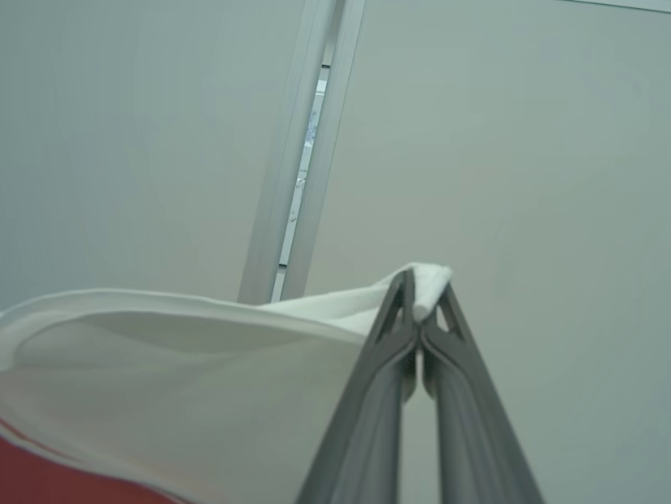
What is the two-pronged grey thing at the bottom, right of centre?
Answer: the gripper's fingers
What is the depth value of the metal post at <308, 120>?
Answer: Estimated at 23.0 inches.
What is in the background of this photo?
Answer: Plain pale grey-green panels with a narrow gap between two of them.
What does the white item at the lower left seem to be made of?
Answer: thin, flexible material, probably fabric
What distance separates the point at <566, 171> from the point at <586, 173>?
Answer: Looks like 1.0 inches.
